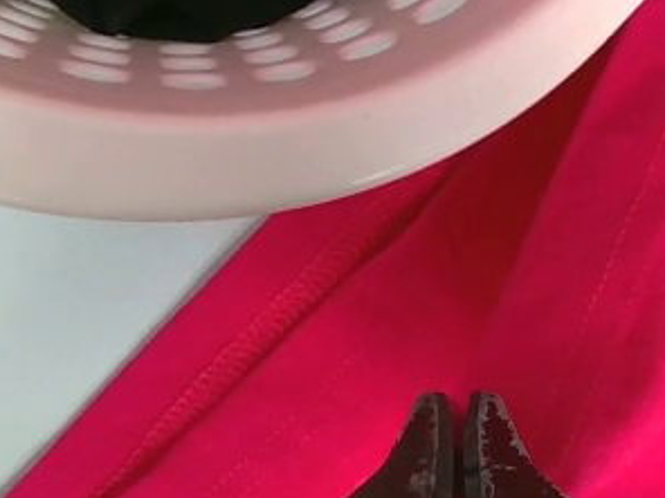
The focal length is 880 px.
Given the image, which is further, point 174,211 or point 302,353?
point 302,353

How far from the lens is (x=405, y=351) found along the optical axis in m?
0.198

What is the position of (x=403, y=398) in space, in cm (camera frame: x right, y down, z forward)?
(1.6, 3.4, 20.0)

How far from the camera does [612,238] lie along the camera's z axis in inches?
7.86

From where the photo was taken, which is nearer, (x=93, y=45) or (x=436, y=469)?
(x=436, y=469)

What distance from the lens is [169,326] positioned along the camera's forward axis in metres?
0.187

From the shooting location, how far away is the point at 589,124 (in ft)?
0.635

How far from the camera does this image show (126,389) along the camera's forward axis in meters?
0.187

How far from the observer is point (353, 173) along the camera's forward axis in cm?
10.2

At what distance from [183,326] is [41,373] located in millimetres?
29

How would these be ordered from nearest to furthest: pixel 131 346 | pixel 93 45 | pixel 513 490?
pixel 513 490 → pixel 93 45 → pixel 131 346

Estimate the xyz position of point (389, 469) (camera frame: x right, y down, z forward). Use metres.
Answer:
(0.007, 0.027, 0.105)

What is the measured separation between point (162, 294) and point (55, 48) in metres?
0.075

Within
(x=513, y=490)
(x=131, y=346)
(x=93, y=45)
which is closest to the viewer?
(x=513, y=490)

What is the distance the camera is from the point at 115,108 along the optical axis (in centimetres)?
9.7

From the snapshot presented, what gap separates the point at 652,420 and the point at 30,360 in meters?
0.143

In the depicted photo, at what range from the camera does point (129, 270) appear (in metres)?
0.184

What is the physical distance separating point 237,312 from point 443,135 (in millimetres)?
95

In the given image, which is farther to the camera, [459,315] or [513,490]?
[459,315]

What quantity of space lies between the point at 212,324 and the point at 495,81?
0.335 ft

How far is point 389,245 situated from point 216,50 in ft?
0.227

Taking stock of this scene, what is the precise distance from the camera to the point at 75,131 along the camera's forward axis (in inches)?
3.71

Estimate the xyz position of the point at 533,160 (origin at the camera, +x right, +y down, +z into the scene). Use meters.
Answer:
(0.045, -0.020, 0.195)
